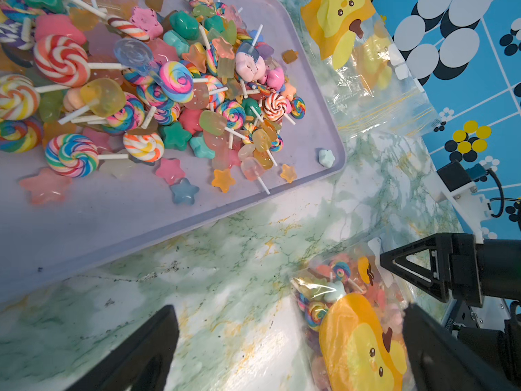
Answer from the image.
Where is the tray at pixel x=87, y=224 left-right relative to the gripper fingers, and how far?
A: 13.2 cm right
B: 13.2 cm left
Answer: B
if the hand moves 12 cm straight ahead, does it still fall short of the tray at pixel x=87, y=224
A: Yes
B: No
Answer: B
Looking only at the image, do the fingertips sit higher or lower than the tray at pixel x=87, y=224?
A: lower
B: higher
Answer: A
